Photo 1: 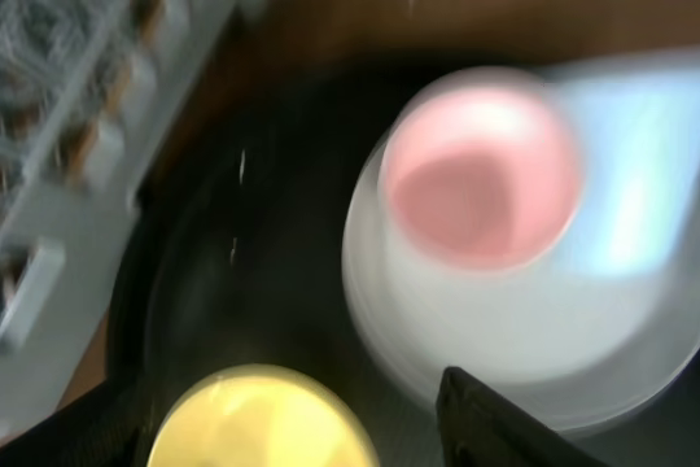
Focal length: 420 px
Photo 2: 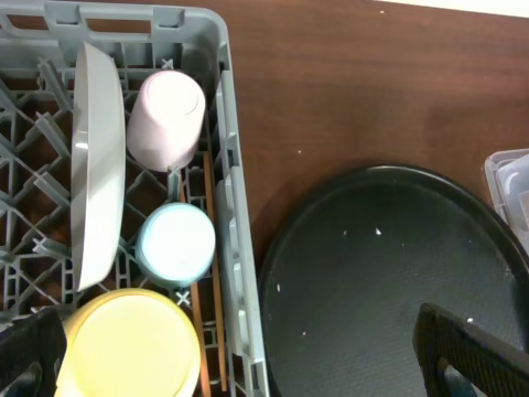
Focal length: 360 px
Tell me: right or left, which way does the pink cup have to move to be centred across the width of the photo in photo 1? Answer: Left
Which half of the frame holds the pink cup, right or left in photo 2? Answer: Left
